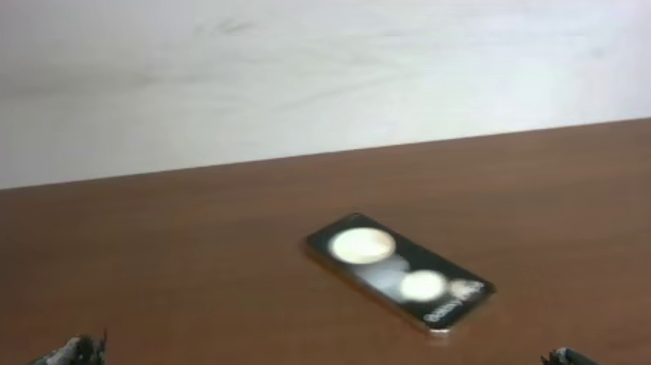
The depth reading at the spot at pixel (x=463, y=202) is 49 cm.
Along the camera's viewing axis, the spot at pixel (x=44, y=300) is 40 cm out.
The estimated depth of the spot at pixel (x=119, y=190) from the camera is 59 cm.
